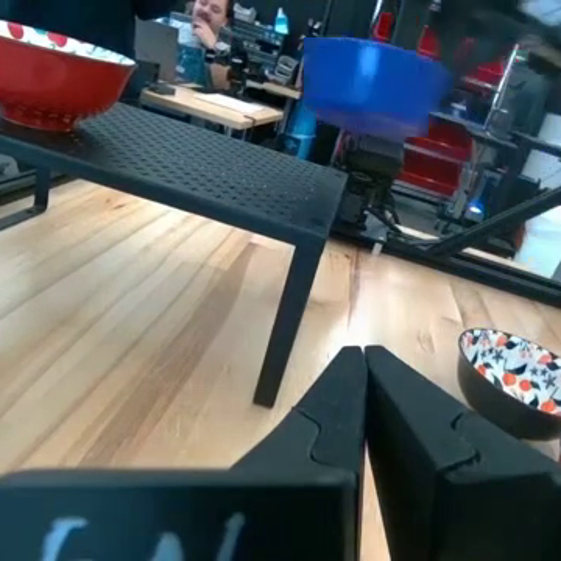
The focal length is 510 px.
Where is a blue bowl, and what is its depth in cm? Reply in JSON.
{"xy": [376, 86], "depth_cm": 37.6}
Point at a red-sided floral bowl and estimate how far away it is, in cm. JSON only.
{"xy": [52, 78], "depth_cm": 30.7}
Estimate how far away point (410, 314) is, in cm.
58.1
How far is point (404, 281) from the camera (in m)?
0.671
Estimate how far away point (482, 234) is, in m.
0.739
